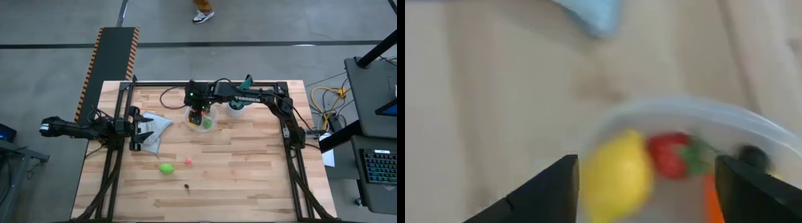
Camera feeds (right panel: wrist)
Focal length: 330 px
Along the approach direction, how far is the yellow lemon seen at x=618, y=175 past the fingertips (millimeters)?
Around 72 millimeters
With depth held fixed, what translation aligns the gripper with the yellow lemon seen at x=618, y=175 (millimeters)?
14 millimeters to the left, 46 millimeters down
By how much should the gripper move forward to bring its tips level with the red strawberry seen at x=671, y=155 (millimeters)?
Around 88 millimeters
